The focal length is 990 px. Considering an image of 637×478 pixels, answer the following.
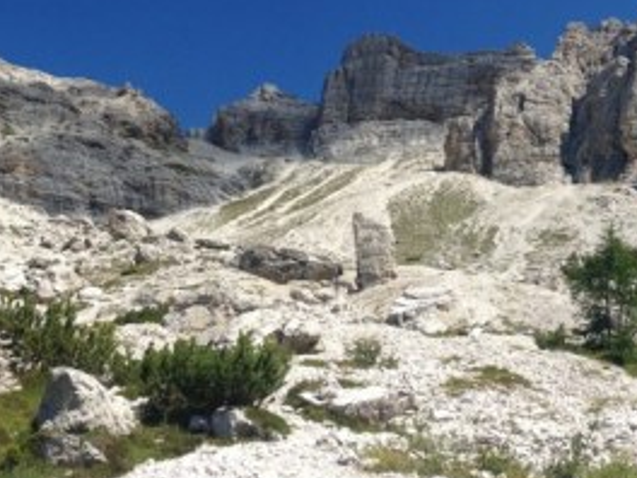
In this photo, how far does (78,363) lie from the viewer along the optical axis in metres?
35.7

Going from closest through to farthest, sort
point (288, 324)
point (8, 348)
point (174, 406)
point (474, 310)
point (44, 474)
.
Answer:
point (44, 474)
point (174, 406)
point (8, 348)
point (288, 324)
point (474, 310)

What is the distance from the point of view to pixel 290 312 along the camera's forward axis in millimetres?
49562

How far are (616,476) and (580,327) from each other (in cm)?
3902

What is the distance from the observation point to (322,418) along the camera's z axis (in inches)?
1145

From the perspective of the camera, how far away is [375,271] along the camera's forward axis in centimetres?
7859

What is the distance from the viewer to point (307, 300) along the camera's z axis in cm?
6804

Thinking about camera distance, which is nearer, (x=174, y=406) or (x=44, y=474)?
(x=44, y=474)

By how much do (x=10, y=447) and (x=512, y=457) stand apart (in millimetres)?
12495

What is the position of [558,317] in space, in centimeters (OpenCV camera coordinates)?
(1555, 509, 6242)

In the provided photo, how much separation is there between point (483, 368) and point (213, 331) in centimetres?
1579

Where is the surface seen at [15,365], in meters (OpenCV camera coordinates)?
(-10.10, 4.26, 35.26)

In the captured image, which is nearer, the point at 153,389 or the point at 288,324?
the point at 153,389

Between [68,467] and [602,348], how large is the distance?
29.6 meters

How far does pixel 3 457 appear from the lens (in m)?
25.5

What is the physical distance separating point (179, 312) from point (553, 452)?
35.6m

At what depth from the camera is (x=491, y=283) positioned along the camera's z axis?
67.1 metres

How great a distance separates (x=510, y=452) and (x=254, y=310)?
3162 cm

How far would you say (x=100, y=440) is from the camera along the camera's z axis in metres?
25.8

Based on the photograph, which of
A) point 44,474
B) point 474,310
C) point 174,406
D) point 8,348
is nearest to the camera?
point 44,474

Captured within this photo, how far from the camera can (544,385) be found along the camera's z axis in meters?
35.0

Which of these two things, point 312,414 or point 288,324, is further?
point 288,324

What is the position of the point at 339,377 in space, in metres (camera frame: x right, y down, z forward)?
(0.79, 4.68, 33.70)
